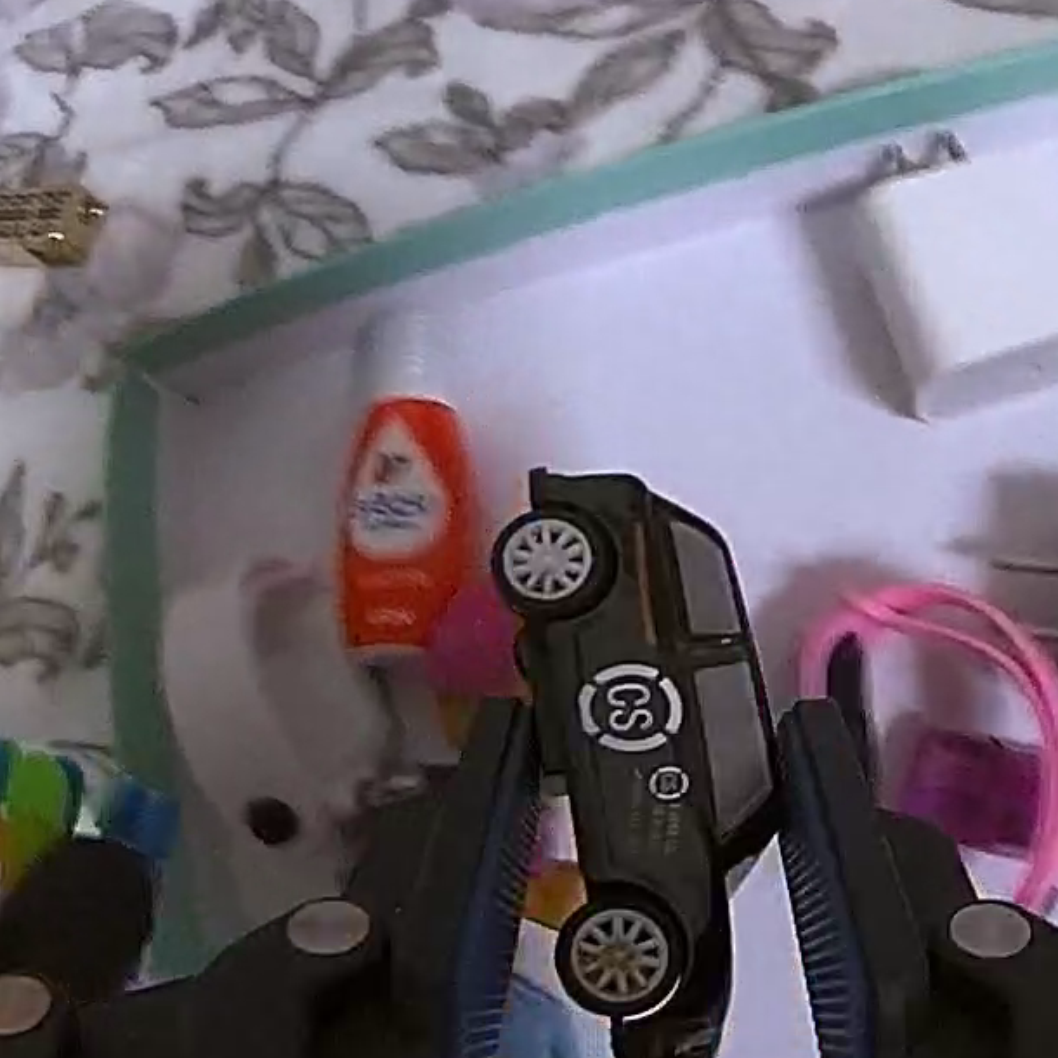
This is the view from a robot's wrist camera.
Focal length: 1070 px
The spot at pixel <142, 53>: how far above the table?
It's 0 millimetres up.

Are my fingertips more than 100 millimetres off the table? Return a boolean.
false

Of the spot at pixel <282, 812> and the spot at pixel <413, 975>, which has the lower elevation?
The spot at pixel <282, 812> is lower.

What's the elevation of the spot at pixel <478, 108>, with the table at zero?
It's 0 millimetres up.

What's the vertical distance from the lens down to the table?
The camera is at 205 millimetres.

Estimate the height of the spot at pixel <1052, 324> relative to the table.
Its height is 28 millimetres.

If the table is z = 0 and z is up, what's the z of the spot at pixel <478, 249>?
It's 19 millimetres up.

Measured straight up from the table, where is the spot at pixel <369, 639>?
Its height is 22 millimetres.

